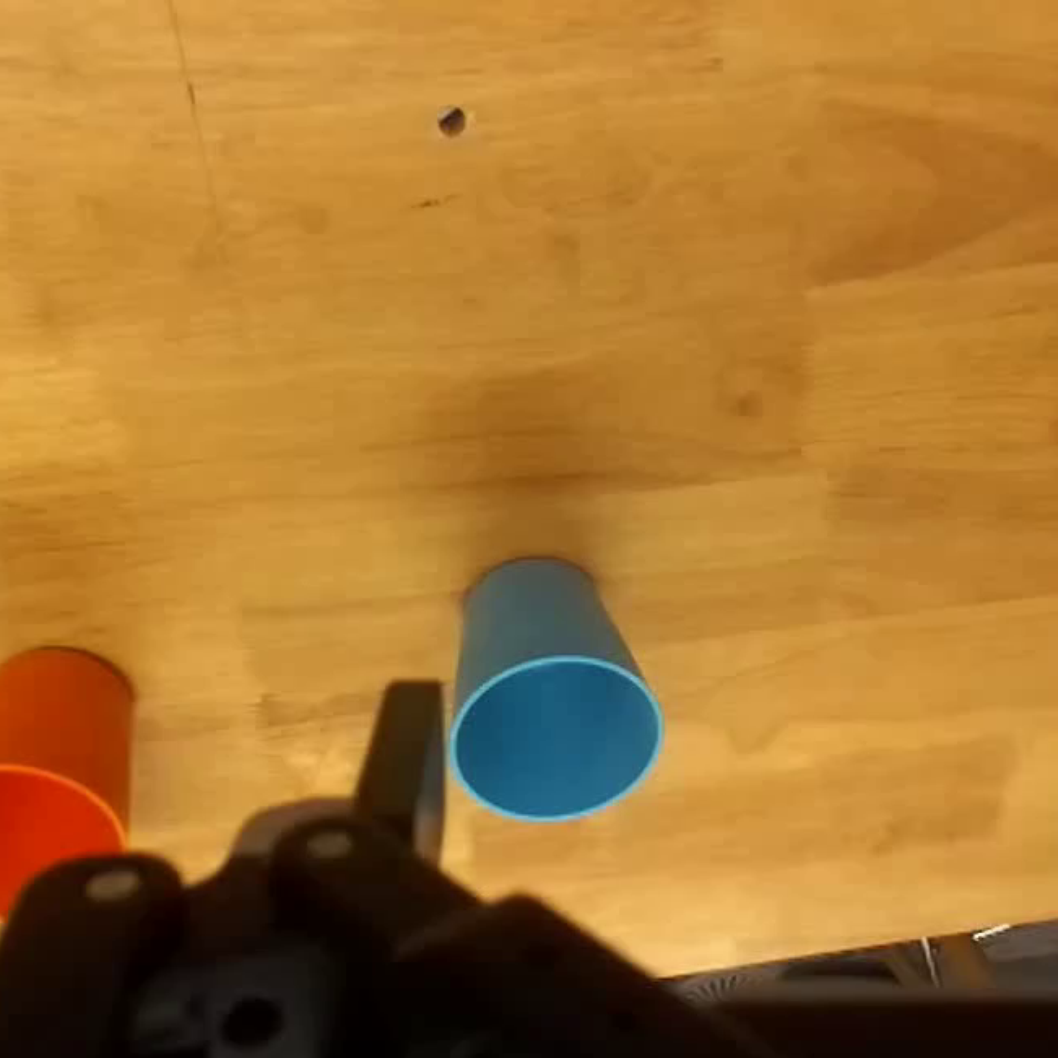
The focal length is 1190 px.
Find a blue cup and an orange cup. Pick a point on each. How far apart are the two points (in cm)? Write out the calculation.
Blue cup: at (558, 712), depth ~ 49.2 cm
Orange cup: at (15, 806), depth ~ 47.5 cm
Difference in the image plane ~ 21.9 cm
Depth difference = 49.2 - 47.5 = 1.7 cm
Total distance = sqrt(difference in the image plane**2 + depth difference**2) = sqrt(21.9**2 + 1.7**2) = 22.0 cm
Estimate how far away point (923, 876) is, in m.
0.63
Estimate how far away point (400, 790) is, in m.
0.13
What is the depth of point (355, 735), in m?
0.52
